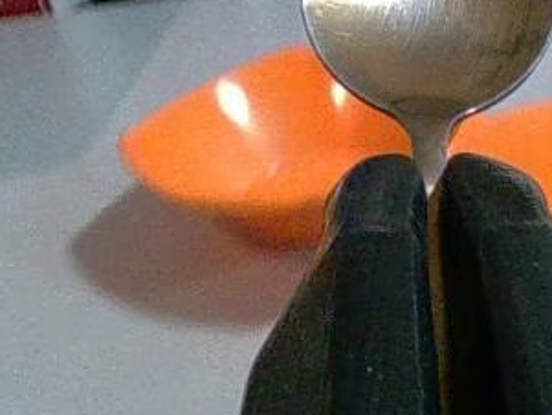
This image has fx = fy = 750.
Input: Is pixel (437, 30) further away from the camera than pixel (142, 331)?
Output: no
Input: Is pixel (209, 349) further away from the camera than pixel (540, 318)?
Output: yes
Input: Is pixel (160, 364) further away from the camera than pixel (455, 173)?
Output: yes
Input: Find the real distance, not the image one, between pixel (437, 30) and pixel (540, 318). Tell me briefly.
Output: Estimated: 7.2 cm.
Input: Depth to pixel (492, 283), please. Tell me briefly.
Output: It's 6.8 cm away.
Input: I'm wondering how far pixel (142, 331) is from pixel (160, 364). Tell me briefly.
Output: Approximately 2.8 cm.
